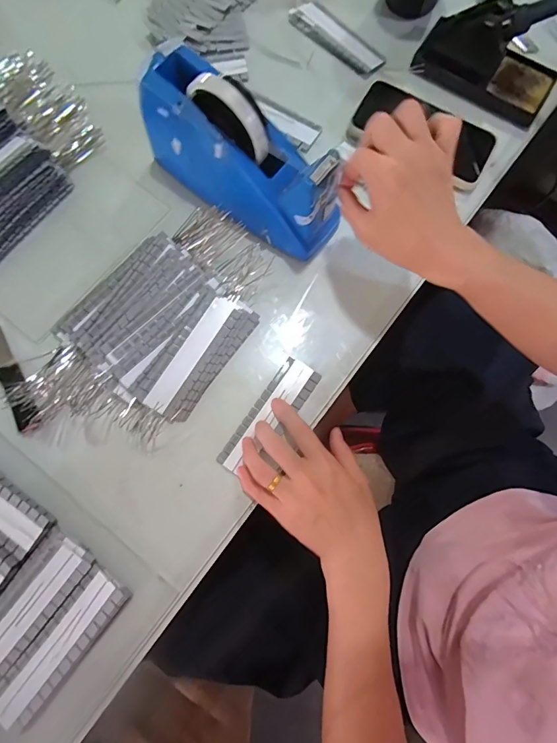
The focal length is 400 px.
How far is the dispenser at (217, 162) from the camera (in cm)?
39.0
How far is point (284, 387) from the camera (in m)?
0.39
